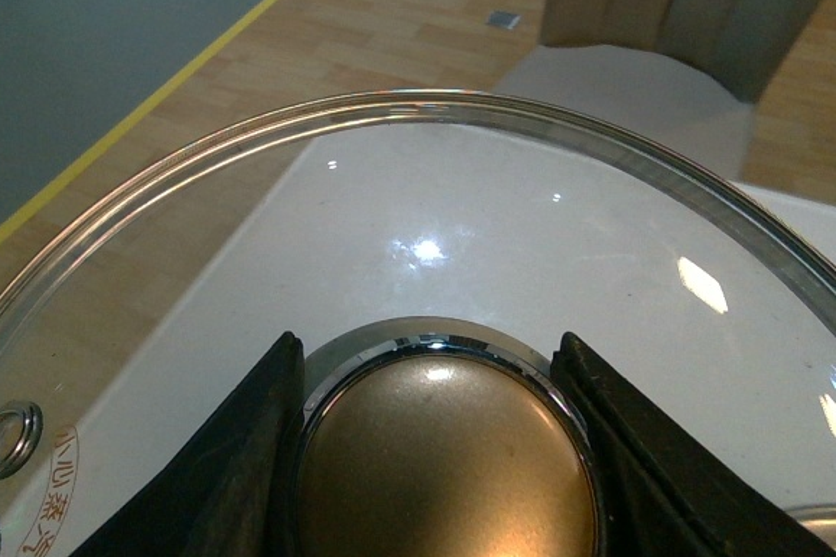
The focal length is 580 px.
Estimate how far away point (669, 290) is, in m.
0.17
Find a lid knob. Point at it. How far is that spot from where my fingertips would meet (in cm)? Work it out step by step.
Where the fingertips would meet: at (423, 352), depth ≈ 10.2 cm
Lid knob: at (446, 518), depth ≈ 7.3 cm
Ahead = object depth - fingertip depth = 7.3 - 10.2 = -2.9 cm
Right of the fingertips ≈ 0.0 cm
Down from the fingertips ≈ 1.5 cm
Total distance = sqrt(ahead^2 + right^2 + down^2) = sqrt((-2.9)^2 + 0.0^2 + 1.5^2) = 3.3 cm
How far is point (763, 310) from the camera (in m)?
0.16
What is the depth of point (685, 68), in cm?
119.5
